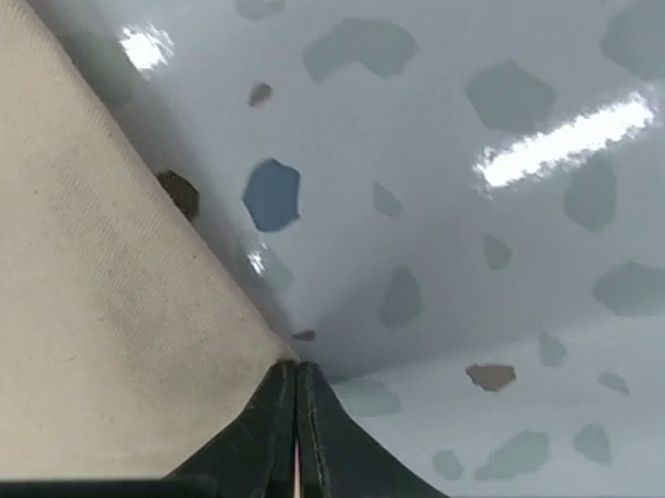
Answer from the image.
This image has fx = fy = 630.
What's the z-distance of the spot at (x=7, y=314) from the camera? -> 14.4 cm
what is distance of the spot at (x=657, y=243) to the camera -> 12.7 cm
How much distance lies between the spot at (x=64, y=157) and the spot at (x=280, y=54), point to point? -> 4.9 cm
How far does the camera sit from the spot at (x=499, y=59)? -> 11.3 cm
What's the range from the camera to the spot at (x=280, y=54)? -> 11.6 cm
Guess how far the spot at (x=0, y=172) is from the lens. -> 12.8 cm
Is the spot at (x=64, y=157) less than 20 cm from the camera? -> Yes
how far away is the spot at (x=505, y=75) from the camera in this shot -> 11.4 cm
